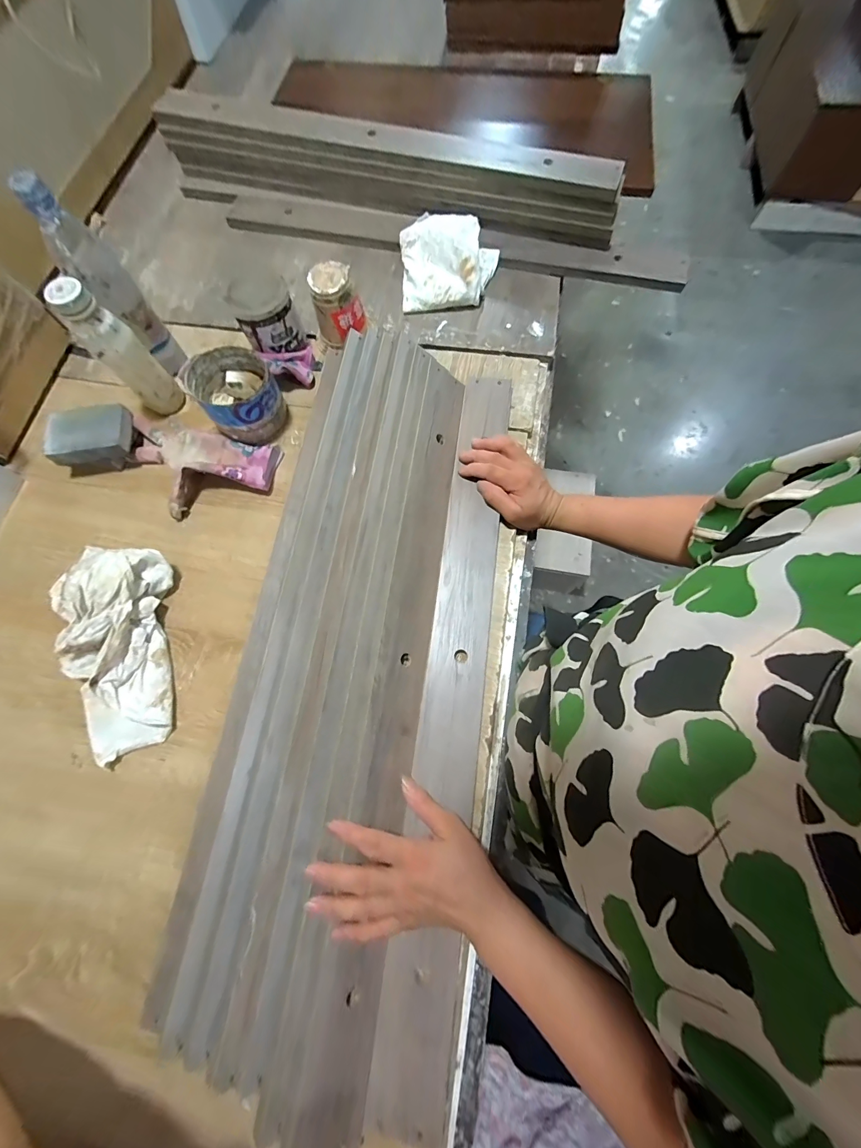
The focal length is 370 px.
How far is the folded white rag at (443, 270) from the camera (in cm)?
58.7
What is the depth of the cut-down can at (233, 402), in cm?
51.7
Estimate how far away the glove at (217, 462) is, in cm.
51.0
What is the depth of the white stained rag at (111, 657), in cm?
43.2
